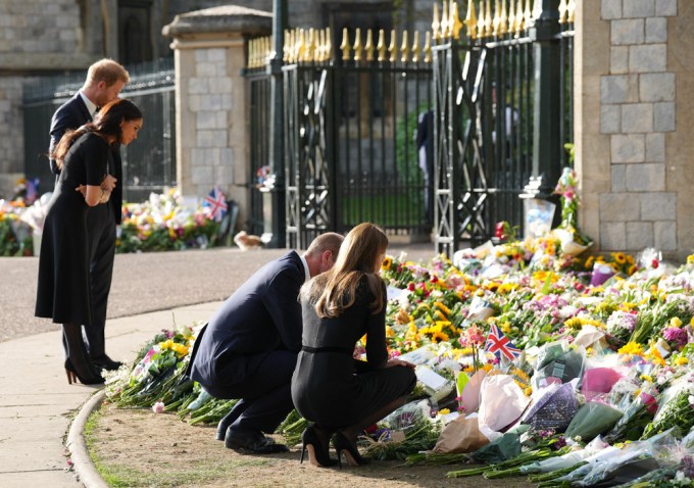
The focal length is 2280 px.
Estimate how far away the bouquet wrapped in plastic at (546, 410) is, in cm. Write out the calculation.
Edge pixels: (571, 382), (536, 429)
Physical span ≈ 24.7 cm
Span in pixels = √((571 − 536)² + (429 − 382)²) = 59 px
Distance = focal length × physical span ÷ span in pixels = 2280 × 24.7 ÷ 59 = 954.5 cm
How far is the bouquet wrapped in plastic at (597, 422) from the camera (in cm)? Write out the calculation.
Edge pixels: (564, 436), (623, 412)
Physical span ≈ 25.8 cm
Span in pixels = √((623 − 564)² + (436 − 412)²) = 64 px
Distance = focal length × physical span ÷ span in pixels = 2280 × 25.8 ÷ 64 = 919.1 cm
